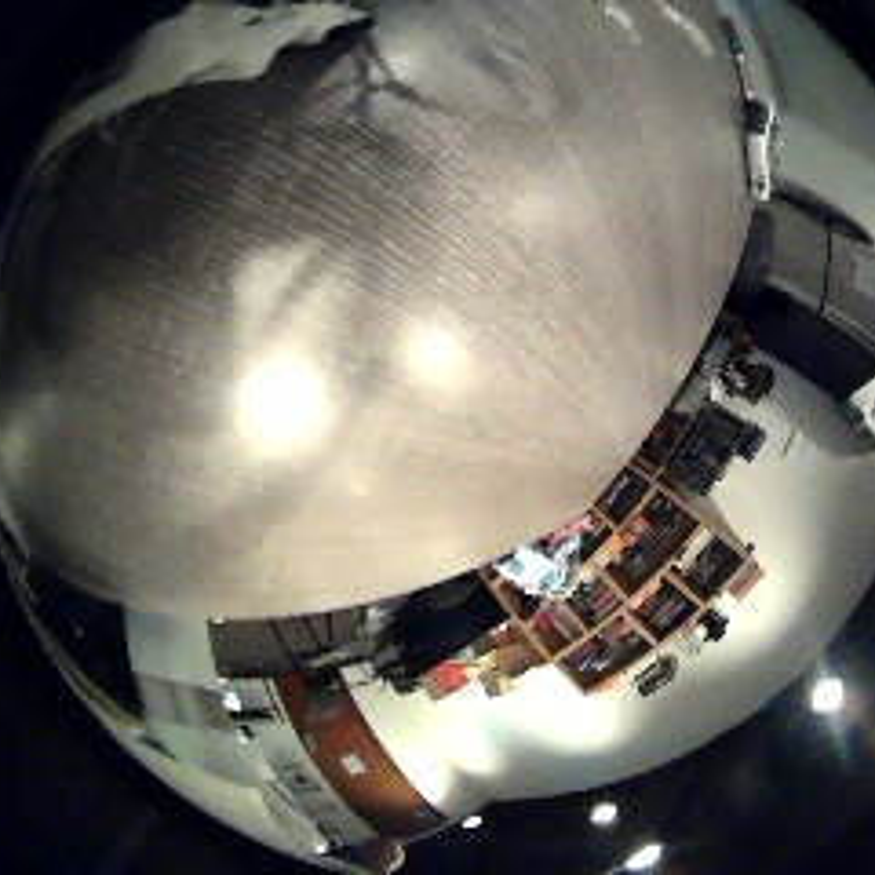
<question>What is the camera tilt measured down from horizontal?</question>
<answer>40 degrees.</answer>
